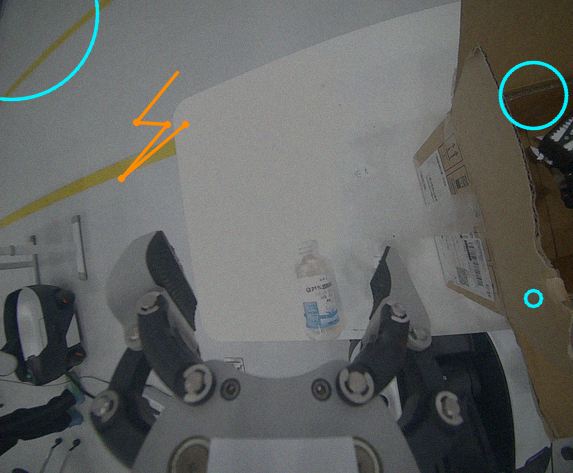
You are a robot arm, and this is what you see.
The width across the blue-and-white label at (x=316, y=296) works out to 5.7 cm.
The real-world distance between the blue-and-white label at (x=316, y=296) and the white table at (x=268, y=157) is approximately 30.0 cm.
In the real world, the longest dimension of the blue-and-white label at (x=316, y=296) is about 9.0 cm.
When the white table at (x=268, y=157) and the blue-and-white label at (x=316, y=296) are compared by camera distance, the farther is the white table.
